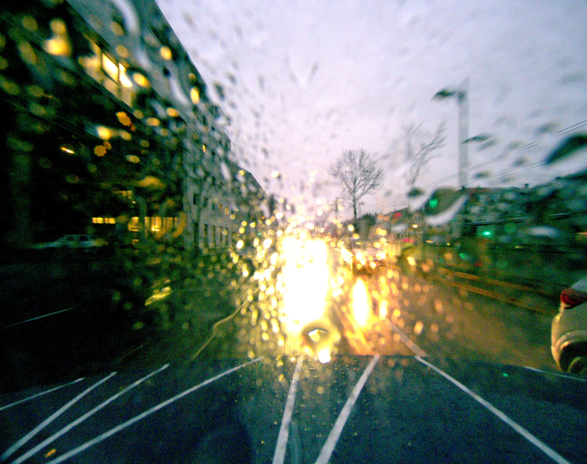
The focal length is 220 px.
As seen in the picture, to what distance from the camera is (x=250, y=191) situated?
85.0ft

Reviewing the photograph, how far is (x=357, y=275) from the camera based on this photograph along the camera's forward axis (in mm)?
11273

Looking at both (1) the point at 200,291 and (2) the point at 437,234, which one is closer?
(1) the point at 200,291

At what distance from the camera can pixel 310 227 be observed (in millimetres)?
16708

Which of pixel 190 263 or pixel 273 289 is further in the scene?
pixel 190 263

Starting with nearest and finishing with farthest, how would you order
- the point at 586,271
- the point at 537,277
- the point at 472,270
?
the point at 586,271 < the point at 537,277 < the point at 472,270

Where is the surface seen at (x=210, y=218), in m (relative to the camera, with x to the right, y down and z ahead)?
(-10.99, -1.71, 30.82)

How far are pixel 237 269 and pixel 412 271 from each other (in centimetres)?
845

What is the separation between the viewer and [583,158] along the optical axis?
40.4 feet

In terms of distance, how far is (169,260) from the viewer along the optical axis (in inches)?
555

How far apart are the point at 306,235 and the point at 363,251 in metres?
5.20

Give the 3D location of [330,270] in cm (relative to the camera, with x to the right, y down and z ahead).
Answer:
(194, 199, 1153)

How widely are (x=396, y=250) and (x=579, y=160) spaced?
11.7 metres

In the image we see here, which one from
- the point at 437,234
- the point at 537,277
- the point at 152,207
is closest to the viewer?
the point at 537,277

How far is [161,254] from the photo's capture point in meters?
18.2

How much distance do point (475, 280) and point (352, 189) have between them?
1994cm

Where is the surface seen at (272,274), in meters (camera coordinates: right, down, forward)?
(-0.99, 2.11, 11.26)

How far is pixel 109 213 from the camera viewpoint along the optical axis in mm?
26843

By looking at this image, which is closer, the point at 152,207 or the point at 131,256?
the point at 131,256

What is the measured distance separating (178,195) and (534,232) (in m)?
33.3

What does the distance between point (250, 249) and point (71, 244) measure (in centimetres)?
1146

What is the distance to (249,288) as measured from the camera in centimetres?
805

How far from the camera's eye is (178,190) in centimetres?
2660
